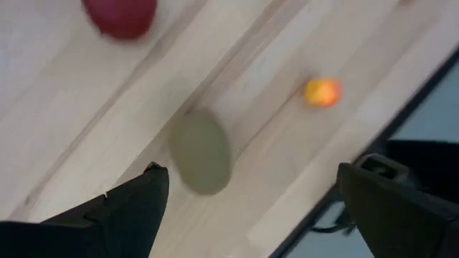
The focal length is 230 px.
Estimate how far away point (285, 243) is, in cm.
26.3
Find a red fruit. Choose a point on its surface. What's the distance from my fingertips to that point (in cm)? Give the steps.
Where the fingertips would meet: pixel (252, 171), depth: about 11.0 cm
Red fruit: pixel (122, 17), depth: about 14.2 cm
Ahead = object depth - fingertip depth = 14.2 - 11.0 = 3.2 cm
Right of the fingertips: about -7.7 cm
Down from the fingertips: about -8.9 cm
Distance = sqrt(ahead^2 + right^2 + down^2) = sqrt(3.2^2 + (-7.7)^2 + (-8.9)^2) = 12.2 cm
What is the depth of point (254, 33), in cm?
19.9
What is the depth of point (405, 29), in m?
0.234
